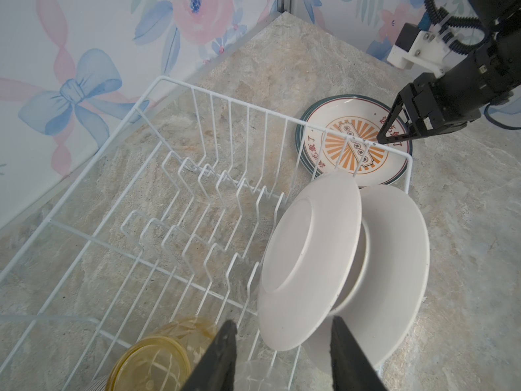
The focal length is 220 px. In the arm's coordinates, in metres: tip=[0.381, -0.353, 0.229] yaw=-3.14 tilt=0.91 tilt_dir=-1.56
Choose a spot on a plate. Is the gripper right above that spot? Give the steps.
Plate: at (378, 313)
Going straight down, the gripper lands at: (278, 324)
Gap right in the image: about 0.074 m
Gap up in the image: about 0.007 m
Image right, in the arm's axes = (cos(yaw), sin(yaw)) = (cos(-3.14), sin(-3.14)) = (-1.000, -0.002)
Image up, in the arm's axes = (-sin(yaw), cos(yaw)) = (0.002, -1.000)
Move = gap right * image right + gap up * image up = 0.074 * (-1.000, -0.002) + 0.007 * (0.002, -1.000) = (-0.074, -0.007) m
Goal = tip + move = (0.381, -0.353) + (-0.074, -0.007) = (0.307, -0.360) m
Length of the move = sqrt((-0.074)^2 + (-0.007)^2) = 0.074 m
Lined up (within 0.02 m)? 0.074 >= 0.02, so no
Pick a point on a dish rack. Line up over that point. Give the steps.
Dish rack: at (143, 252)
Going straight down, the gripper lands at: (278, 324)
Gap right in the image: about -0.193 m
Gap up in the image: about 0.083 m
Image right, in the arm's axes = (cos(yaw), sin(yaw)) = (cos(-3.14), sin(-3.14)) = (-1.000, -0.002)
Image up, in the arm's axes = (-sin(yaw), cos(yaw)) = (0.002, -1.000)
Move = gap right * image right + gap up * image up = -0.193 * (-1.000, -0.002) + 0.083 * (0.002, -1.000) = (0.193, -0.083) m
Goal = tip + move = (0.381, -0.353) + (0.193, -0.083) = (0.574, -0.436) m
Length of the move = sqrt(0.193^2 + (-0.083)^2) = 0.210 m
Already lined up (within 0.02 m)? 0.210 >= 0.02, so no
